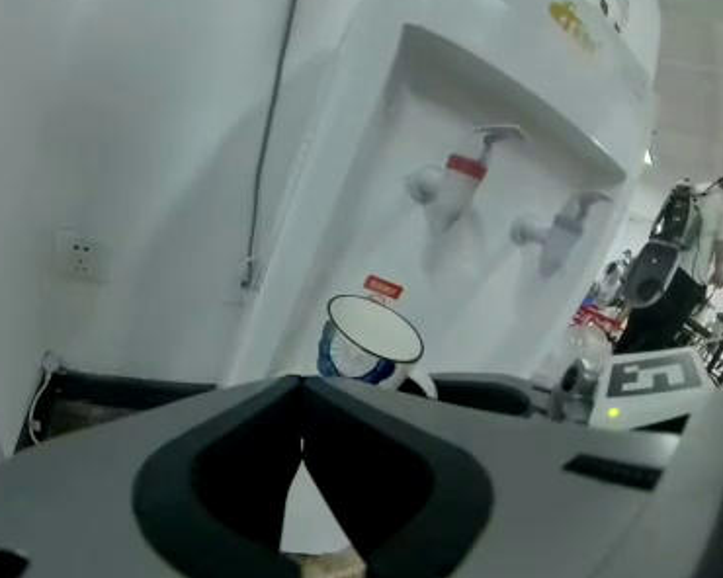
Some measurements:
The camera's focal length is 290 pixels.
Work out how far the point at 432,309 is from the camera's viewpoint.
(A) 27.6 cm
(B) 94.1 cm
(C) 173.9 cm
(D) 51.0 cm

A

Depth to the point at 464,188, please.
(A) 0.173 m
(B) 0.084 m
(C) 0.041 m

A

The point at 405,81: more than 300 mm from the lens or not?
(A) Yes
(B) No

B

